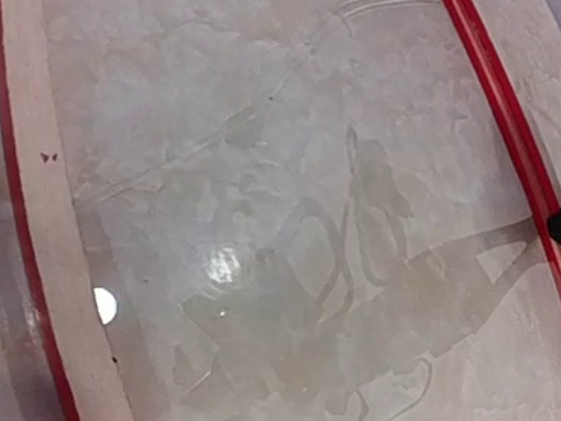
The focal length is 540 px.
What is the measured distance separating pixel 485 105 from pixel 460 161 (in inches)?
2.85

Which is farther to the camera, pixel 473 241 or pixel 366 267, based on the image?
pixel 473 241

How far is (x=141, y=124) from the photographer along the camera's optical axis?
0.20 meters

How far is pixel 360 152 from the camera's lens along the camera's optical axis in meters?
0.26

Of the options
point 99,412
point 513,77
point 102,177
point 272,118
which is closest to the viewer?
point 99,412

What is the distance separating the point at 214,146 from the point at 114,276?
68mm

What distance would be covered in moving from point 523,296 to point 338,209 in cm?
15.1

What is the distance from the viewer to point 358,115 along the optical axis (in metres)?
0.27

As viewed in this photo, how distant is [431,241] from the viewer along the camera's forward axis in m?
0.27

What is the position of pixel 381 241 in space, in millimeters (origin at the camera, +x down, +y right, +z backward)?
(15, 47, -247)

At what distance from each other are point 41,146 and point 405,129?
0.19 meters

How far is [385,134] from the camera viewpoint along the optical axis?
0.28 metres

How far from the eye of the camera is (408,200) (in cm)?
26.8

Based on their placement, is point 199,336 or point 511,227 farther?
point 511,227

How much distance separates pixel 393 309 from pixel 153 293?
11.3 centimetres

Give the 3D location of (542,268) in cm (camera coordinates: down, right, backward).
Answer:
(4.0, 17.5, -32.9)

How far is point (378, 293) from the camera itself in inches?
9.27

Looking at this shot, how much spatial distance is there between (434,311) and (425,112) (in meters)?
0.12

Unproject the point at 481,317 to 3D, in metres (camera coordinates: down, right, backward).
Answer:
(0.058, 0.108, -0.273)

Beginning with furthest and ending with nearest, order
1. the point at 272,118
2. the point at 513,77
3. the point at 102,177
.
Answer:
the point at 513,77
the point at 272,118
the point at 102,177

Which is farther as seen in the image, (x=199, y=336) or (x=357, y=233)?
(x=357, y=233)

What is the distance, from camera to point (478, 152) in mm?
325

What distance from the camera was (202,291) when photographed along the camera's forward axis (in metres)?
0.19
